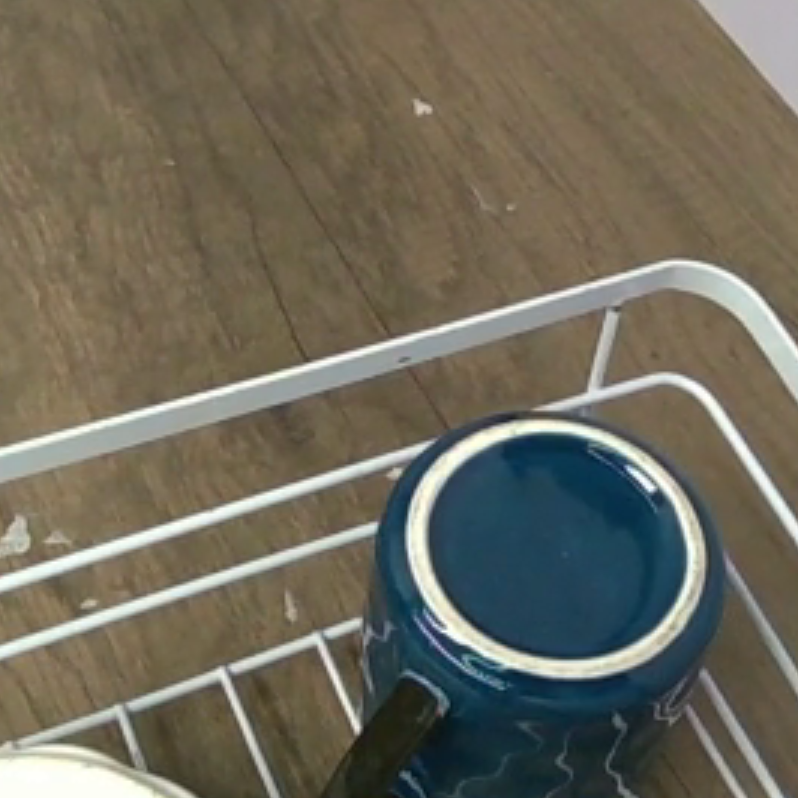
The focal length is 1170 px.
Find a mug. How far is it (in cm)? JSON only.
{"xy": [550, 568], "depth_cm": 26.8}
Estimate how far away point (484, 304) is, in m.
0.439
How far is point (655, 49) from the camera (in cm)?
53.5
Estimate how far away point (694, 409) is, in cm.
43.1
